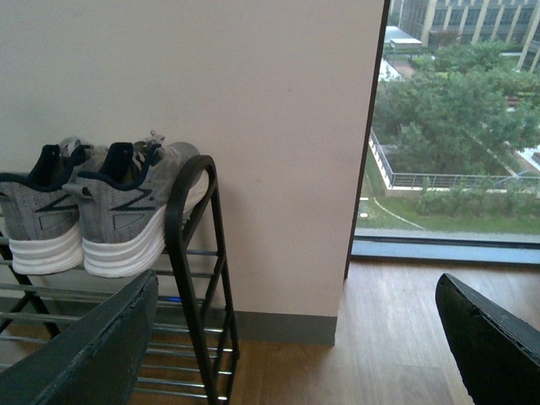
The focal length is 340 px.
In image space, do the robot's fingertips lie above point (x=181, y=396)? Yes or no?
Yes.
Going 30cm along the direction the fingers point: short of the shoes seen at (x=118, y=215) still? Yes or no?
No.
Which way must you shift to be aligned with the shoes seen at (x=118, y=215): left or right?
Left.
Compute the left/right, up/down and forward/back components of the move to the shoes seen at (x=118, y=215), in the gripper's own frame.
16.6cm to the left / 11.3cm down / 22.0cm forward.
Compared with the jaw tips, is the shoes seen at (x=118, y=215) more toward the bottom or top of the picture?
Top.
